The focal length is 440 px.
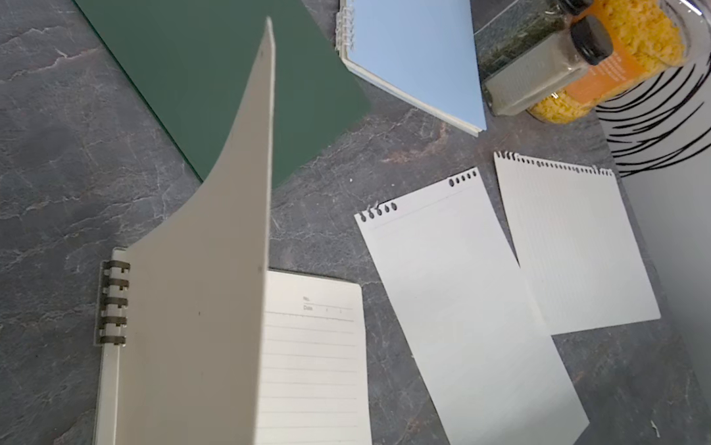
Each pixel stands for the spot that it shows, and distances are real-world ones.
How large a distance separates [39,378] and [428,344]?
11.08 inches

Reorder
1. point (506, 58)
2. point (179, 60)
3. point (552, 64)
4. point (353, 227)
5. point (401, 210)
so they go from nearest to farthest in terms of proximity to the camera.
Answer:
1. point (179, 60)
2. point (353, 227)
3. point (401, 210)
4. point (552, 64)
5. point (506, 58)

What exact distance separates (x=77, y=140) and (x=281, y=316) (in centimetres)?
16.6

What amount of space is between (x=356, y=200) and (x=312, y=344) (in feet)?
0.397

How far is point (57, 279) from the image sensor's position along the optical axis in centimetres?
20.9

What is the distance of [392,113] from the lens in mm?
437

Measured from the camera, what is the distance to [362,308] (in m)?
0.343

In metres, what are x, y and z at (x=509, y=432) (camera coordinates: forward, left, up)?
(0.405, -0.121, -0.165)

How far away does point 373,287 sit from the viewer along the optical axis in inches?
14.01

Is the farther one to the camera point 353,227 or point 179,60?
point 353,227

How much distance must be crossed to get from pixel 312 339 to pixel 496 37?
0.393 meters

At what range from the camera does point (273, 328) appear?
28.6 centimetres

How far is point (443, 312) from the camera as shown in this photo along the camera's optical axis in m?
0.399

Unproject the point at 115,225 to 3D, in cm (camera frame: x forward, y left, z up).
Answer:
(23.7, 14.2, -0.2)

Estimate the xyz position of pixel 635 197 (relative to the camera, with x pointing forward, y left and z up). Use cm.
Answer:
(74.9, -38.1, 3.2)

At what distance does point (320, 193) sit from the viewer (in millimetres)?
350

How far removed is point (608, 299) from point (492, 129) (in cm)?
22.2

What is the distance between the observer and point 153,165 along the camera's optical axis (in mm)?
265

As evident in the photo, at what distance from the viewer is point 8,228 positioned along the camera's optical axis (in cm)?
19.9

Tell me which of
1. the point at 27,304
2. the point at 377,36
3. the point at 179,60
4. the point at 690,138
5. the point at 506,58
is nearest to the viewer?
the point at 27,304

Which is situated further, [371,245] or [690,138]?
[690,138]

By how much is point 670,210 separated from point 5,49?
79.5 cm

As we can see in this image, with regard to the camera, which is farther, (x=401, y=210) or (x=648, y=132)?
(x=648, y=132)
